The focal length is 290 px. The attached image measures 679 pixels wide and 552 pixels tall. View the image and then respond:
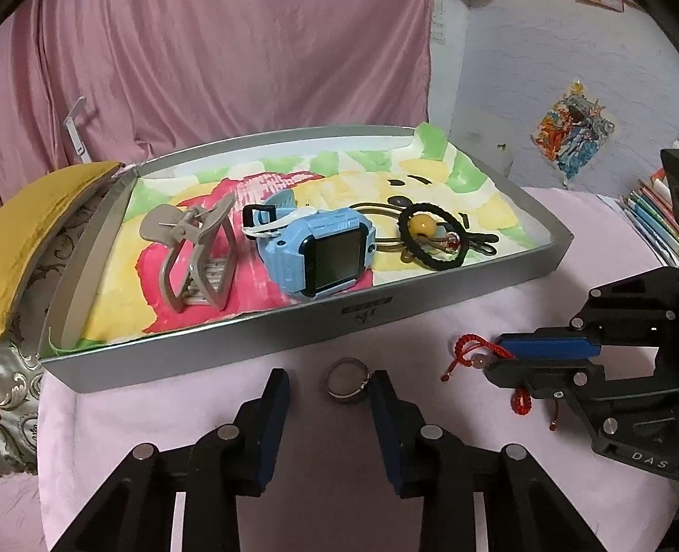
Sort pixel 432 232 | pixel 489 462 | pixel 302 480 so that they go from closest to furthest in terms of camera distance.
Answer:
pixel 489 462 → pixel 302 480 → pixel 432 232

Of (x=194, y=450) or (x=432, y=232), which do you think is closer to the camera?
(x=194, y=450)

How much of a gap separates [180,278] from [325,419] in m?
0.123

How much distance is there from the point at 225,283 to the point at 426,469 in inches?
5.28

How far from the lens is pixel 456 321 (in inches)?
5.94

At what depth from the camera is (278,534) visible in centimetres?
7.4

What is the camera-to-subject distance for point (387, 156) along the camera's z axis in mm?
319

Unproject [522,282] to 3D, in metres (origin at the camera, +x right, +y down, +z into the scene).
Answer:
(0.132, 0.002, 0.178)

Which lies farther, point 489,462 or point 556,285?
point 556,285

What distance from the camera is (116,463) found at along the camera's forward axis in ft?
0.267

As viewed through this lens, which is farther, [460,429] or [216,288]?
[216,288]

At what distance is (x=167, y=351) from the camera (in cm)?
10.1

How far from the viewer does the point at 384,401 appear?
91mm

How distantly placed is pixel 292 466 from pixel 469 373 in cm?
9.5

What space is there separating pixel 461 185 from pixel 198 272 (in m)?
0.259

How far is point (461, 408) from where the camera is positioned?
0.378 feet

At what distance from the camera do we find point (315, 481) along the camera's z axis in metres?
0.091

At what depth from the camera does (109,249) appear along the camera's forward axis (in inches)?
7.04

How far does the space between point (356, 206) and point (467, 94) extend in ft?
4.672

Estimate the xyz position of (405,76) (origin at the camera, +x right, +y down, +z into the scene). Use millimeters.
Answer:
(304, -915, 1056)

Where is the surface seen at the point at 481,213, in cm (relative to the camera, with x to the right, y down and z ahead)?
(12.8, -5.9, 23.4)

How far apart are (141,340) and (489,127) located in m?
1.475

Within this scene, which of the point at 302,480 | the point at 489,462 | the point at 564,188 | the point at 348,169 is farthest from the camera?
the point at 564,188
